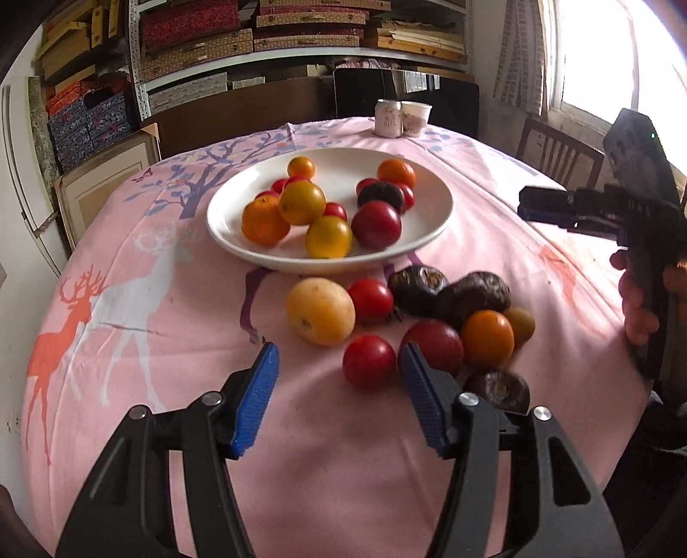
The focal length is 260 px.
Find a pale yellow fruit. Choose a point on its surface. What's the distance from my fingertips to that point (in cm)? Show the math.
Where the fingertips would meet: at (339, 351), depth ≈ 13.1 cm
Pale yellow fruit: at (320, 310), depth ≈ 14.6 cm
Ahead = object depth − fingertip depth = 14.6 − 13.1 = 1.5 cm
Right of the fingertips ≈ -1.0 cm
Down from the fingertips ≈ -1.9 cm
Total distance = √(ahead² + right² + down²) = √(1.5² + (-1.0)² + (-1.9)²) = 2.6 cm
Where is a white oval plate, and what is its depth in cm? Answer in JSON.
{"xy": [342, 167], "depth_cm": 34.4}
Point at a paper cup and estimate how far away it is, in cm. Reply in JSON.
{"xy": [416, 113], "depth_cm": 50.2}
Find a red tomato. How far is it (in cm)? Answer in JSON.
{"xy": [368, 367], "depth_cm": 13.4}
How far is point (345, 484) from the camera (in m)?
0.103
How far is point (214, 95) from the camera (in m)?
0.892
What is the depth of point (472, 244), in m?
0.244
